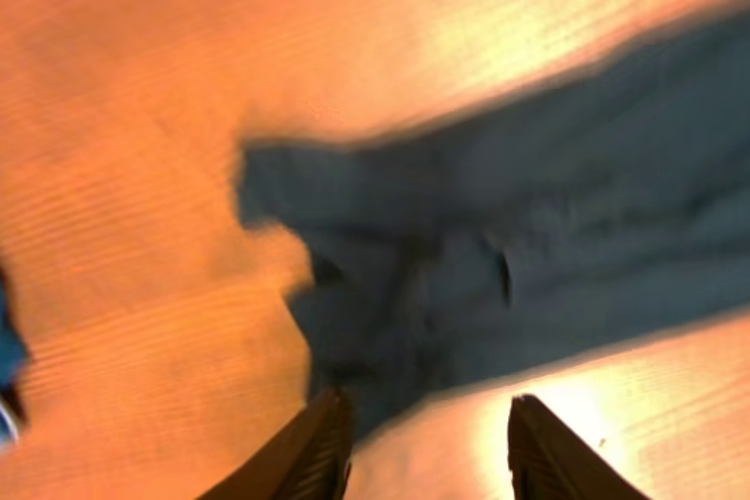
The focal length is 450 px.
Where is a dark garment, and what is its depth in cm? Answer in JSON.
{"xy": [643, 200], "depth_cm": 30.0}
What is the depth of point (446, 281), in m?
0.31
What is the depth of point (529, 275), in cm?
31.1
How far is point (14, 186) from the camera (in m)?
0.32
